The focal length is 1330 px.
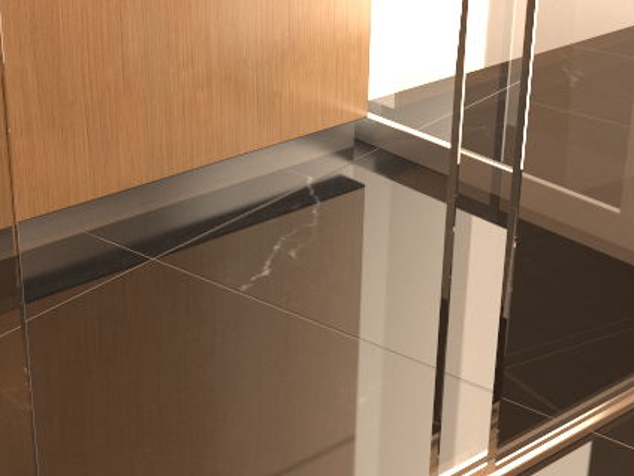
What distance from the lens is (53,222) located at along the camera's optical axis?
10.1 ft

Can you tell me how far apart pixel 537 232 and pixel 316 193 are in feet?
4.32

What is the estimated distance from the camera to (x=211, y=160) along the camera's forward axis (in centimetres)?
329

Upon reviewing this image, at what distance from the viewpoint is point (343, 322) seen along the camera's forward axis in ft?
9.14

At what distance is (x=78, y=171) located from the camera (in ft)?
9.91

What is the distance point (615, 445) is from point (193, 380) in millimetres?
794

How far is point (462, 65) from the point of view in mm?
1921

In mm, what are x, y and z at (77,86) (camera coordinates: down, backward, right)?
(-339, -2940, -537)

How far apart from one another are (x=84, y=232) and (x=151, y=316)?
458mm

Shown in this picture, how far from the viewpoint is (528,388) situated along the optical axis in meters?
2.27

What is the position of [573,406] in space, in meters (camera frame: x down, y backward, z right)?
(0.30, -2.39, 0.46)

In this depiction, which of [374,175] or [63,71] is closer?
[63,71]

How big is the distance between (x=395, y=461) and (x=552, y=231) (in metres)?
0.50

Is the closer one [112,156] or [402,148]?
[112,156]

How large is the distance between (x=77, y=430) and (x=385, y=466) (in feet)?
1.84

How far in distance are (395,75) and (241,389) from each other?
1.31 metres

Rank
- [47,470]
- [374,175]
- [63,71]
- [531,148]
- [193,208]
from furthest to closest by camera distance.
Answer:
[374,175]
[193,208]
[63,71]
[47,470]
[531,148]

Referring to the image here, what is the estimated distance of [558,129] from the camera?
6.80 ft

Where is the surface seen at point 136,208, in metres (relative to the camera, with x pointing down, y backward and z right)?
(-0.07, -3.25, -0.44)

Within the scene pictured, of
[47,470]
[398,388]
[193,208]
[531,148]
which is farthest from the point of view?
[193,208]

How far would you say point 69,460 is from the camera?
7.59 feet

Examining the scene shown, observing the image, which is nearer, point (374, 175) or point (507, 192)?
point (507, 192)

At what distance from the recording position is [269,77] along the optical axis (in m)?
3.33
